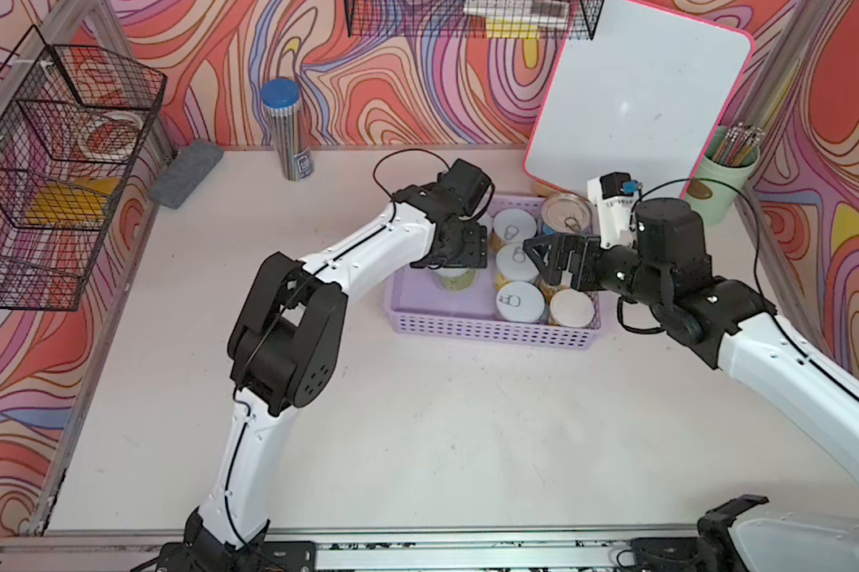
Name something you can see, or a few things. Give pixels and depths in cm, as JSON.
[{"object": "yellow item in left basket", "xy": [66, 203], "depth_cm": 72.8}]
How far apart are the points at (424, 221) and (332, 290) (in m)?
0.17
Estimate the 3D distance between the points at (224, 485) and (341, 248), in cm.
27.4
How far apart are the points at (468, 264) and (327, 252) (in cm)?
32.7
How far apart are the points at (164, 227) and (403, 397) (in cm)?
56.1
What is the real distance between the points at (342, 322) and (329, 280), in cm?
4.2
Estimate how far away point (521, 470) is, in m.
0.84
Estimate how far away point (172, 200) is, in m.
1.12
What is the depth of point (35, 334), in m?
0.86
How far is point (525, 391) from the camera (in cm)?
90.9
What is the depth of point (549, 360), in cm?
94.2
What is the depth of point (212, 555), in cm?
64.0
